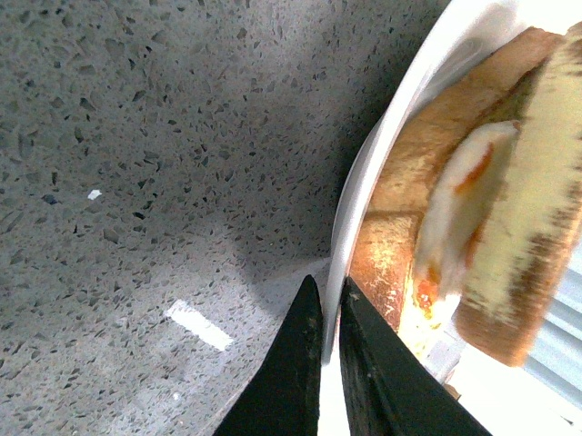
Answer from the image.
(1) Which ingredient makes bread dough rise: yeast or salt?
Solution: Yeast
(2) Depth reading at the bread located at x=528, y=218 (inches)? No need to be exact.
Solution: 4in
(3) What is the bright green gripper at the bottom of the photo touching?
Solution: The gripper is black, not green; it's at the dish's rim.
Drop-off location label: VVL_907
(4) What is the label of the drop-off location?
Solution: VVL_907
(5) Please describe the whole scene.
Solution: A close-up view shows a white dish with pieces of browned, bread-like food in it, resting on a dark grey speckled surface. Black gripper fingers reach in from the bottom edge and meet the rim of the dish. The food and dish fill the right side, while the left side is mostly bare surface.
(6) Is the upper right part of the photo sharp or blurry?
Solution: Somewhat blurry
